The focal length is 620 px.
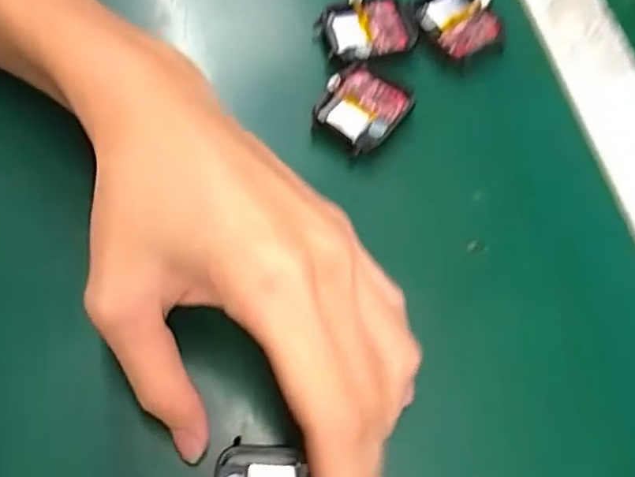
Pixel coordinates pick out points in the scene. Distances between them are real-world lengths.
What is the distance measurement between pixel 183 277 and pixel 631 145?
23.3 centimetres

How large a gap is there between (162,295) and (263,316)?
0.137ft

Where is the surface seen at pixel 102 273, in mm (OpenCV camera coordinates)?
(-72, 12, 200)

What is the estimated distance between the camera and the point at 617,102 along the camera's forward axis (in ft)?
1.052

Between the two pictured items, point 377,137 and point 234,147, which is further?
point 377,137

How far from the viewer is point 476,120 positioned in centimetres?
30.1

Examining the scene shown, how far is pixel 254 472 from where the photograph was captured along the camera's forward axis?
0.737 feet

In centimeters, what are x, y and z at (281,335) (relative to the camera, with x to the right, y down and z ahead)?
(-1.1, 2.8, 17.8)

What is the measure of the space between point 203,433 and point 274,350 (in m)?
0.060

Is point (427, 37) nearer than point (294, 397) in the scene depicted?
No

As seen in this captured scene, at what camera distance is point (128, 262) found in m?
0.199

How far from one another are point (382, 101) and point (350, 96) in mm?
15

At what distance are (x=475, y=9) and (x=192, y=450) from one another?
254 mm

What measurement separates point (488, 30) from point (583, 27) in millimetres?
55

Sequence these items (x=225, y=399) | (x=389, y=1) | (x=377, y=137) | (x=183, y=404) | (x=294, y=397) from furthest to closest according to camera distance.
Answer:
(x=389, y=1)
(x=377, y=137)
(x=225, y=399)
(x=183, y=404)
(x=294, y=397)

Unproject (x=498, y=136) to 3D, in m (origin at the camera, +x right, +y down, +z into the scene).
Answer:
(0.082, -0.046, 0.296)

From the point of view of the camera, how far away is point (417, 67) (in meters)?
0.313

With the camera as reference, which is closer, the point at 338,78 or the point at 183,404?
the point at 183,404

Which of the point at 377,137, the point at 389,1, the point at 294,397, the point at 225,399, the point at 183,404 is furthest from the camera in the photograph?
the point at 389,1

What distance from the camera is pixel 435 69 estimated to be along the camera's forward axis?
1.035ft

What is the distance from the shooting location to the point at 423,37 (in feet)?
1.060

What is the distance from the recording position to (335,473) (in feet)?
0.594

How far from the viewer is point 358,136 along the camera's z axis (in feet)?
0.956
